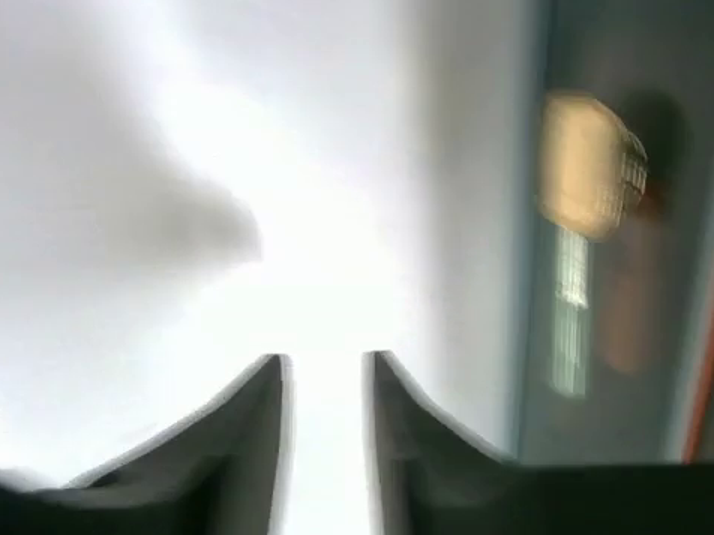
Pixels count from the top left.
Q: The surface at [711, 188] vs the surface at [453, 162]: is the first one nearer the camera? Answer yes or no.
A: yes
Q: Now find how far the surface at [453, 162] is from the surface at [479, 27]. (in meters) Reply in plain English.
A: My estimate is 0.043m.
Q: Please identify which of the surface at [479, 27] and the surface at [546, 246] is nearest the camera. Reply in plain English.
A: Looks like the surface at [479, 27].
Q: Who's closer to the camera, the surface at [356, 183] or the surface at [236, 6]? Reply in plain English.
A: It looks like the surface at [236, 6] is nearer.
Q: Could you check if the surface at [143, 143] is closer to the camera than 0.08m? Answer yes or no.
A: no
